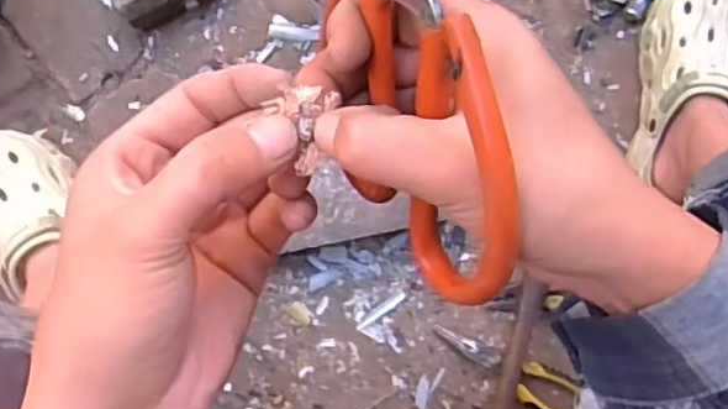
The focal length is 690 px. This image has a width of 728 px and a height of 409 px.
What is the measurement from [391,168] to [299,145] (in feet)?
0.134

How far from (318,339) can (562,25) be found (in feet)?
1.383

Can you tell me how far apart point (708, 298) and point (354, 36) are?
0.140m

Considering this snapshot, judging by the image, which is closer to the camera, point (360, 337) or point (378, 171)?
point (378, 171)

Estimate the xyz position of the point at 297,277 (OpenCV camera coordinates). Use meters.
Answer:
(-0.066, 0.077, 0.743)

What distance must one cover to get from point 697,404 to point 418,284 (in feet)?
1.680

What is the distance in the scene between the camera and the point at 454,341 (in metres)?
0.733

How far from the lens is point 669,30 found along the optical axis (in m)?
0.656

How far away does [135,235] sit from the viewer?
21.0cm

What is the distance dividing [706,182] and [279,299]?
1.450 ft

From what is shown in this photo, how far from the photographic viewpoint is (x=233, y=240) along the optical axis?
0.269 meters

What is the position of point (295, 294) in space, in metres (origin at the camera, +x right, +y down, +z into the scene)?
(-0.068, 0.095, 0.744)

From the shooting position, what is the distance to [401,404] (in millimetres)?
742

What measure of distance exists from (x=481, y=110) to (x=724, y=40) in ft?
1.871

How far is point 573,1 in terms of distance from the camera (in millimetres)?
710

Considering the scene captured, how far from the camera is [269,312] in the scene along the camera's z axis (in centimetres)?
75.0

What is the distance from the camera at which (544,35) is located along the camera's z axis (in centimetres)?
72.1

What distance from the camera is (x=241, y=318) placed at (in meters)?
0.261

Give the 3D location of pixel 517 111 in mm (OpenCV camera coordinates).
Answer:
(47, -28, 202)
